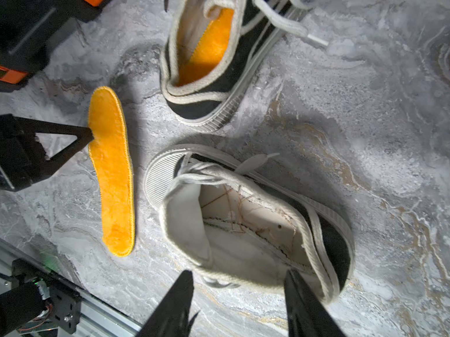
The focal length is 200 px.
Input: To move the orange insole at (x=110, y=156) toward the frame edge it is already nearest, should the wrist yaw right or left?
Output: Right
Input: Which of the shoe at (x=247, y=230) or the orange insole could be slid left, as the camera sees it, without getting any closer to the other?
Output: The orange insole
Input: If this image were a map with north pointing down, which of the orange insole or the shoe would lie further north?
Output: The shoe
